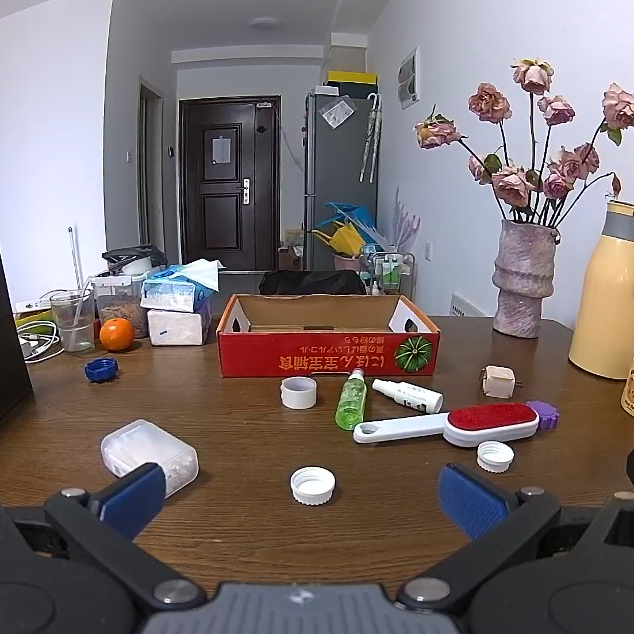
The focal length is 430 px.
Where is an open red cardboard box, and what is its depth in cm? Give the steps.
Location: (327, 345)
Edge pixels: (217, 336), (442, 335)
Apparent size = √((442 − 217)² + (336 − 335)²) = 225 px
Physical size ≈ 33.2 cm
Distance = focal length × physical size / apparent size = 430 × 33.2 / 225 = 63.4 cm
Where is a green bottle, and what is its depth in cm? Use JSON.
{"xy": [350, 396], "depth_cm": 52.0}
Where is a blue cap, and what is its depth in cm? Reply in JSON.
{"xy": [100, 370], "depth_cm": 60.5}
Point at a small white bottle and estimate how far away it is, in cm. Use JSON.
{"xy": [408, 394], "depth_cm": 54.7}
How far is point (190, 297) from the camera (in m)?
0.724
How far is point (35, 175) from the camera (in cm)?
244.5
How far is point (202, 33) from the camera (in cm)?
334.3
